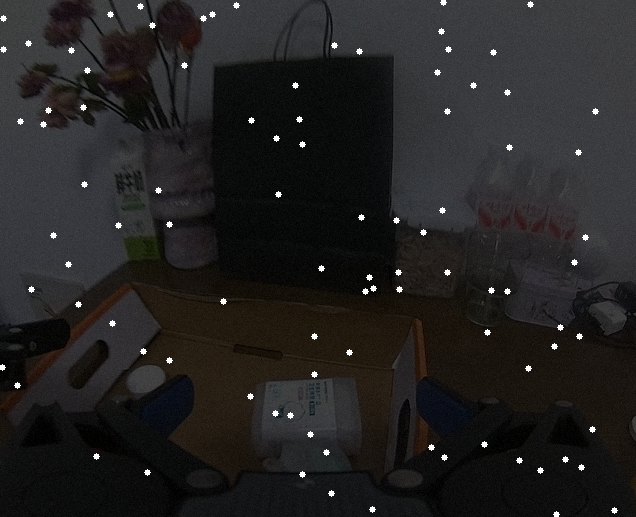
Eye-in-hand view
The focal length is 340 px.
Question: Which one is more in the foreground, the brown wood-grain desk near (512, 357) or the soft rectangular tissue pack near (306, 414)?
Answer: the soft rectangular tissue pack

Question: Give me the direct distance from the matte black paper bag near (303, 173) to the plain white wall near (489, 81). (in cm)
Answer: 32.6 cm

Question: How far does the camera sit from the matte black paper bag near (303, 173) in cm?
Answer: 45.1 cm

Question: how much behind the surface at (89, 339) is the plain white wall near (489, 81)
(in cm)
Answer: 13.3 cm

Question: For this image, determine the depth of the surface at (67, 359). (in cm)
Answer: 26.0 cm

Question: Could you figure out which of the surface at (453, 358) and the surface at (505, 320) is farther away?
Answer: the surface at (505, 320)

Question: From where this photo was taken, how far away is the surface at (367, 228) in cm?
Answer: 45.5 cm

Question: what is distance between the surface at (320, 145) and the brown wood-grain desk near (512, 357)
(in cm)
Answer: 36.1 cm

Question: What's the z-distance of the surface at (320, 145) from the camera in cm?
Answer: 42.9 cm

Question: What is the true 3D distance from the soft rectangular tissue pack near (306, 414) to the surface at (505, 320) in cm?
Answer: 34.0 cm

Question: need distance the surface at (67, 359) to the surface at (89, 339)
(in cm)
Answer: 3.7 cm

